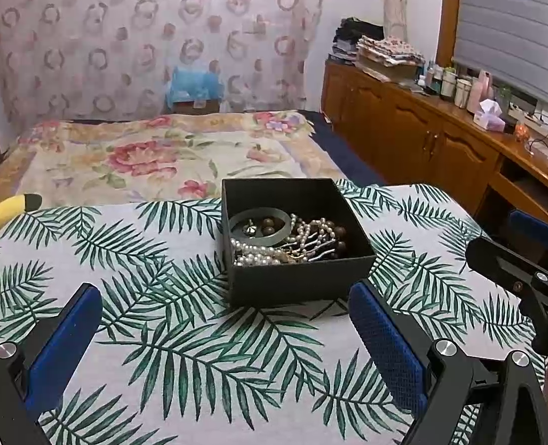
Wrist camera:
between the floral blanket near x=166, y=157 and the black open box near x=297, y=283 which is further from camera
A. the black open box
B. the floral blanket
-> B
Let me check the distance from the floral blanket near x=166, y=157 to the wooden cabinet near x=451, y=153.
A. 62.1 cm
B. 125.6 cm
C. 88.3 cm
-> B
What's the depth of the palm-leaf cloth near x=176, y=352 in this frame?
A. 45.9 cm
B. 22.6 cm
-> B
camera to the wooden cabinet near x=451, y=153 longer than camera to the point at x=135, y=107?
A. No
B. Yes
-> A
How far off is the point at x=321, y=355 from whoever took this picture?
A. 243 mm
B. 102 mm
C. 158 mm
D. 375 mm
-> A
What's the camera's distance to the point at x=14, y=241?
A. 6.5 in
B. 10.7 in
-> B
